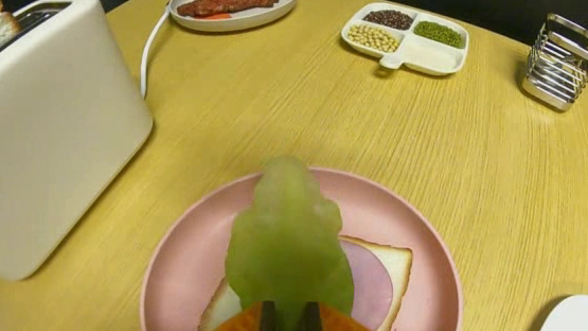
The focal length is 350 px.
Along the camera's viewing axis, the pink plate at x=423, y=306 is 198 millimeters out.
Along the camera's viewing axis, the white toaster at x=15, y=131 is 169 millimeters out.
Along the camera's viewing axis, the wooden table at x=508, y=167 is 288 millimeters out.
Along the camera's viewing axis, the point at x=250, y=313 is 127 millimeters out.
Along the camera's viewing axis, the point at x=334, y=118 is 328 millimeters out.
